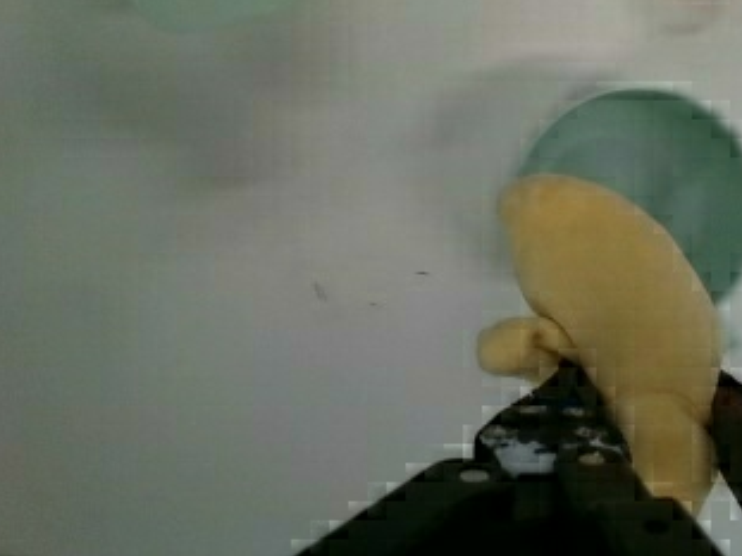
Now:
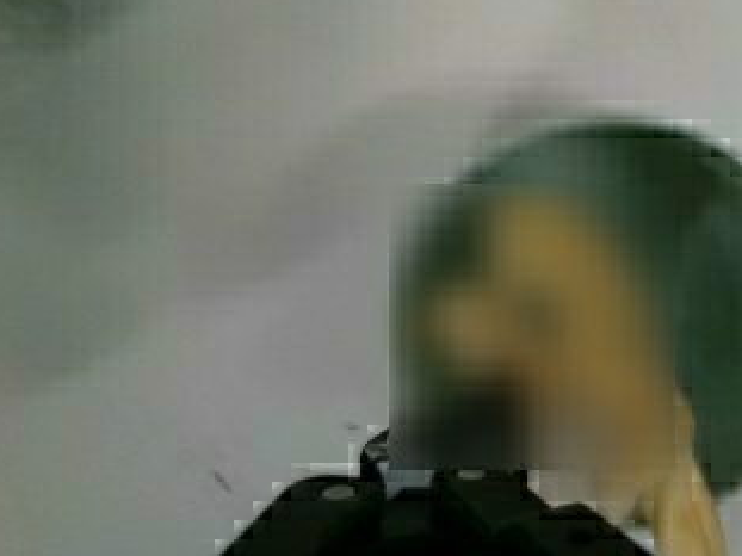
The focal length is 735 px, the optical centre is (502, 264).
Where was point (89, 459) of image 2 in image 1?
[170, 361]
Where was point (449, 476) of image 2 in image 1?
on the gripper
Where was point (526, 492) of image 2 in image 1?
on the gripper
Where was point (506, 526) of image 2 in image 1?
on the gripper
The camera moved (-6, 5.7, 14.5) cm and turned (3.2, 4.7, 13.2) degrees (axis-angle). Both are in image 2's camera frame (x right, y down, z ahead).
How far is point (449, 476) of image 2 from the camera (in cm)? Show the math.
In image 1: it moves with the camera, so can't triangulate
Depth ≈ 10.8 cm
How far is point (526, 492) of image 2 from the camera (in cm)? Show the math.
In image 1: it moves with the camera, so can't triangulate
Depth ≈ 10.4 cm
